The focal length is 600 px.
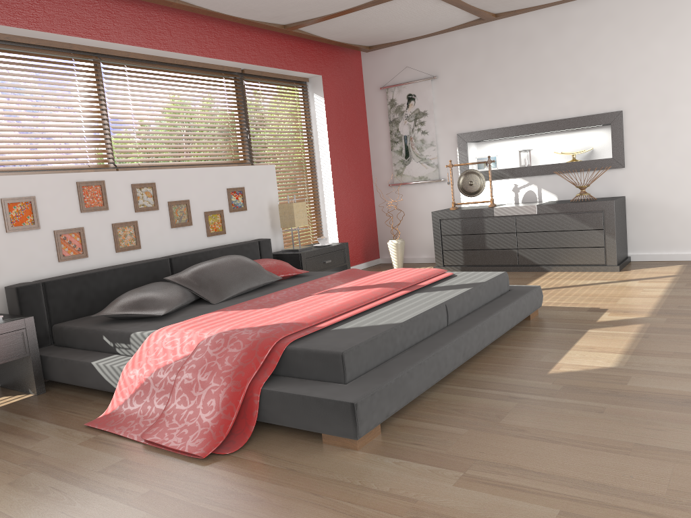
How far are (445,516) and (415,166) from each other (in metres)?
5.26

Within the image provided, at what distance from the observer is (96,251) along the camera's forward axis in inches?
156

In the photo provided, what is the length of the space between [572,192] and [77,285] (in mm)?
4408

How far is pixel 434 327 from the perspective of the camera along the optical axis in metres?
2.94

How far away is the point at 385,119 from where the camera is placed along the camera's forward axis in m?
6.75

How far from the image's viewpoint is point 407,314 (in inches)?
112

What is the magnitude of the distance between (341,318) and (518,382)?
851mm

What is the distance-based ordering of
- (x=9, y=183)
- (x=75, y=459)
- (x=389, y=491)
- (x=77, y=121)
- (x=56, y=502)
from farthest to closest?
(x=77, y=121)
(x=9, y=183)
(x=75, y=459)
(x=56, y=502)
(x=389, y=491)

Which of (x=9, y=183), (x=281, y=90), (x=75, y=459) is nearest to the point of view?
(x=75, y=459)

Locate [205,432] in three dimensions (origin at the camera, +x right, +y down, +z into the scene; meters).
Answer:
(-0.54, 0.66, 2.30)

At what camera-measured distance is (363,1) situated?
4.70 m

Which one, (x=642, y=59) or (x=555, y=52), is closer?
(x=642, y=59)

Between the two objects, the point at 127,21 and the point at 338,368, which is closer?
the point at 338,368

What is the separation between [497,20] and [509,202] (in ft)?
5.85

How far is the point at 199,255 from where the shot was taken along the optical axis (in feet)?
14.6

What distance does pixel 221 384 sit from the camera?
2.40 metres

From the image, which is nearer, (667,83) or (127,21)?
(127,21)

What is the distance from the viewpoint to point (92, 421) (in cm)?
268

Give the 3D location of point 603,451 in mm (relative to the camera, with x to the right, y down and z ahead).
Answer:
(847, 632, 1963)

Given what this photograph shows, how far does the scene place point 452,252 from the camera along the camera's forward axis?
5926mm

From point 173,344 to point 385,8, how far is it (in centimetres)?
345

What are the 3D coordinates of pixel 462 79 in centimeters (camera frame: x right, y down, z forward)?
(121, -185, 617)

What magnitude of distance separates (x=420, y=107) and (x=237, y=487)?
17.2ft
